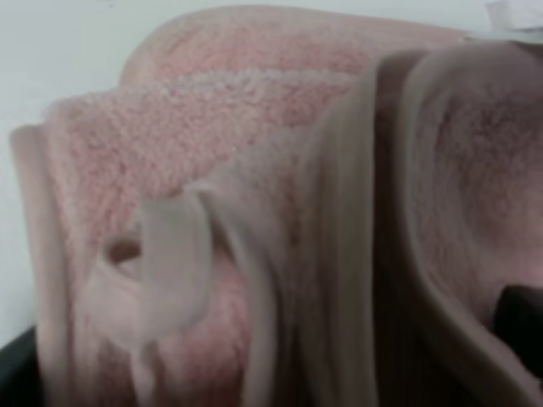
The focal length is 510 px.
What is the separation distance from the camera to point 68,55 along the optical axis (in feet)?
0.393

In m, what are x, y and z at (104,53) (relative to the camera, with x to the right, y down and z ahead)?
(-0.039, -0.035, 0.122)

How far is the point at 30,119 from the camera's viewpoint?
117 millimetres

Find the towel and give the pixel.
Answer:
(255, 195)

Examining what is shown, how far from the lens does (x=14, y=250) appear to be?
4.58 inches

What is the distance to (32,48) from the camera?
117mm

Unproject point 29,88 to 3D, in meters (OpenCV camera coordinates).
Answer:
(-0.054, -0.025, 0.117)

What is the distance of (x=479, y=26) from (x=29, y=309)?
142 mm

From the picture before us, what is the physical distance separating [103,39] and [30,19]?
0.016 m

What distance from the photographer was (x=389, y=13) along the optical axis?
0.143m

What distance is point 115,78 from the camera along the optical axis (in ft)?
0.405

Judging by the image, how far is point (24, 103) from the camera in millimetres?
117

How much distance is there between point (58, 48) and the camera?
0.119 metres
